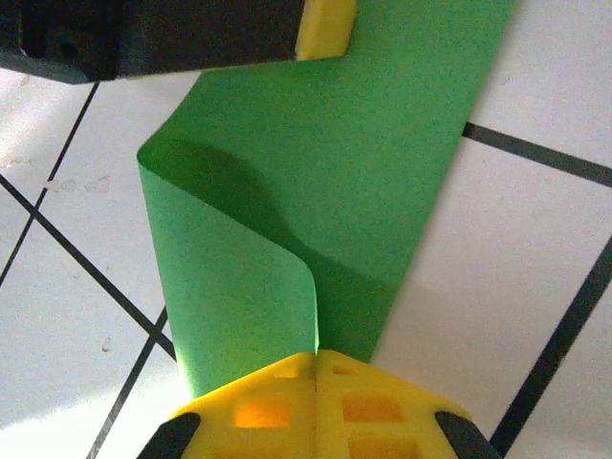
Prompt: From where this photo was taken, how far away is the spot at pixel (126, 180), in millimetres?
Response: 151

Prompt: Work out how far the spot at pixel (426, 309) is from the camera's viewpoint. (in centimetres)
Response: 9.3

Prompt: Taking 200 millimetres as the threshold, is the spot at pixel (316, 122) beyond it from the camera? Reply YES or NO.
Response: NO

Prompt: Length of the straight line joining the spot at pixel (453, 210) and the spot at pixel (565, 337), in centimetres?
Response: 3.6

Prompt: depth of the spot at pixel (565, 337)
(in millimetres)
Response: 80

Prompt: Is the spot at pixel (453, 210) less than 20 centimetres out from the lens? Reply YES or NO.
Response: YES

